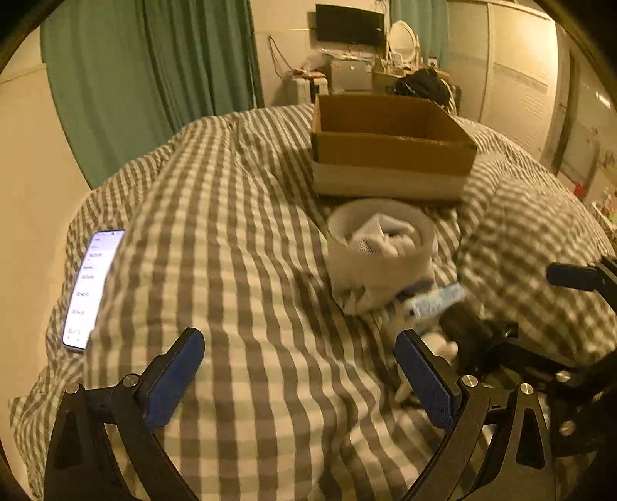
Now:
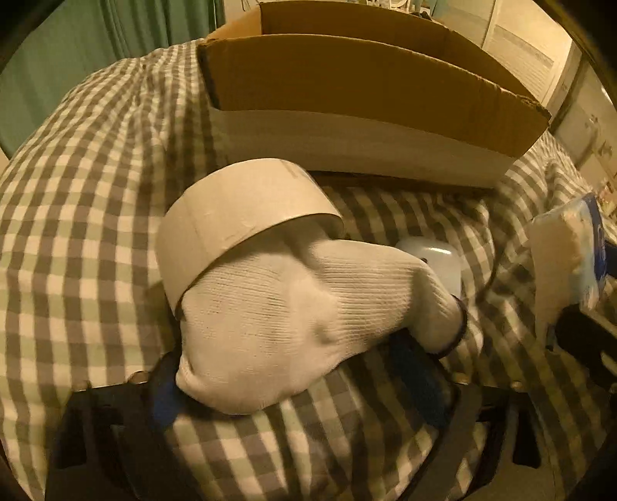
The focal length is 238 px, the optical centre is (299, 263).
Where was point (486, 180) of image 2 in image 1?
[452, 194]
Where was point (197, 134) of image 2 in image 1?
[290, 177]
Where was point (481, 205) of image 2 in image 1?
[452, 210]
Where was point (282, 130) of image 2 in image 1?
[344, 175]
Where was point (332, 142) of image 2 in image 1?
[366, 181]
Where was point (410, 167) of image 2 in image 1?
[404, 191]
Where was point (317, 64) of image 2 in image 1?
[359, 146]
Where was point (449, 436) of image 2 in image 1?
on the gripper
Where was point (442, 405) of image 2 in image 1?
on the gripper
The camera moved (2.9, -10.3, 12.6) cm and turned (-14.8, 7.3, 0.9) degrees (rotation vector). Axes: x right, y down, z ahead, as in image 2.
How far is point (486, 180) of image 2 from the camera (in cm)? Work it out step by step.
In image 1: (452, 194)
Lens distortion: too large to triangulate
Depth ~ 13.2 cm
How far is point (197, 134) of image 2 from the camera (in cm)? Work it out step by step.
In image 1: (290, 177)
Lens distortion: too large to triangulate
Depth ~ 16.7 cm
